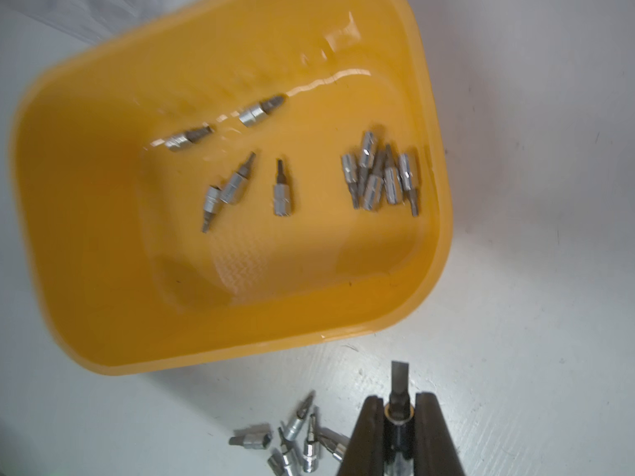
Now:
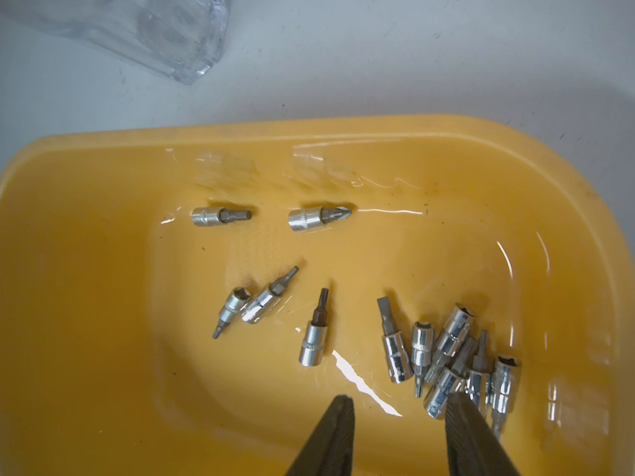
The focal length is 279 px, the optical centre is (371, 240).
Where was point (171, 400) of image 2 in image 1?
[180, 299]
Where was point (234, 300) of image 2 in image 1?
[213, 191]
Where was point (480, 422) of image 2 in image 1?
on the gripper
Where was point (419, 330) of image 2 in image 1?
[345, 157]
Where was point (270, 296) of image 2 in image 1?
[240, 179]
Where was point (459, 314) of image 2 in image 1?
[368, 135]
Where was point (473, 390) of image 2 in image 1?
[389, 181]
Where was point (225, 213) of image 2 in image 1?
[190, 133]
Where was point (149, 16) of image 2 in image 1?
out of view
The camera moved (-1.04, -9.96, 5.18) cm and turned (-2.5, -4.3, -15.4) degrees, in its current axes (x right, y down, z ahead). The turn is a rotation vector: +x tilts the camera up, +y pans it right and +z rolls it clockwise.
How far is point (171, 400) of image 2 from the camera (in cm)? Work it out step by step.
In image 1: (180, 299)
Lens distortion: small, but non-square pixels can throw off triangulation
Depth ≈ 17.5 cm
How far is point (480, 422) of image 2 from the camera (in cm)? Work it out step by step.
In image 1: it moves with the camera, so can't triangulate
Depth ≈ 7.4 cm
